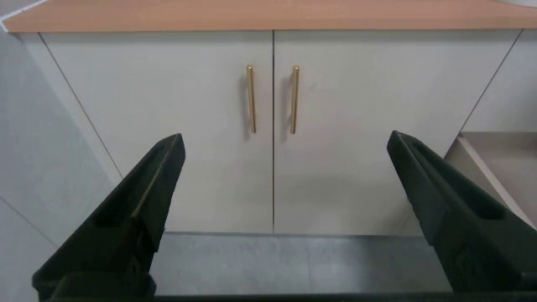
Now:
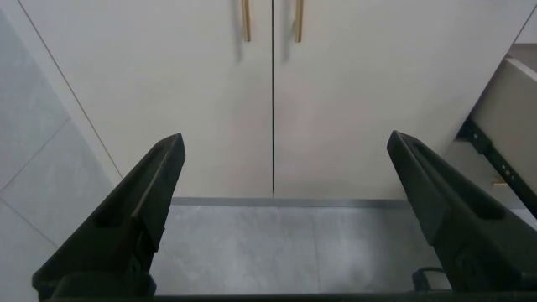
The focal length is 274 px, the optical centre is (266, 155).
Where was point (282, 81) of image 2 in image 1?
[280, 153]
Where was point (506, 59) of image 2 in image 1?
[458, 138]
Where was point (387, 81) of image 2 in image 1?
[365, 153]
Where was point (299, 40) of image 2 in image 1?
[293, 132]
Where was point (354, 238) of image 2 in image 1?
[342, 266]
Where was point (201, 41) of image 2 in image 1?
[216, 128]
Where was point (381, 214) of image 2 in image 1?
[366, 243]
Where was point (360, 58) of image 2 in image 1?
[342, 138]
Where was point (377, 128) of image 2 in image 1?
[359, 184]
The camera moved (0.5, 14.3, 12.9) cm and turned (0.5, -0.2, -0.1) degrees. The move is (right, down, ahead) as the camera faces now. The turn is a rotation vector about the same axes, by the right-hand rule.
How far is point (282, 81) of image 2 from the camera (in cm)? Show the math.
Match in image 1: (280, 153)
Lens distortion: small
Without the rotation = (280, 153) rotated by (-0.5, 0.2, 0.1) degrees = (281, 155)
Parallax in y = 155 - 81 = 74 px
Pixels from centre = 155 - 155 = 0 px
Depth = (focal length · move down - pixels from centre · move ahead) / parallax = (274 · 14.3 - 0 · 12.9) / 74 = (3918.2 - 0) / 74 = 3918.2 / 74 = 52.9 cm
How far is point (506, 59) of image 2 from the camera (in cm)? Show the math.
Match in image 1: (458, 138)
Lens distortion: too large to triangulate
Depth ≈ 48.4 cm
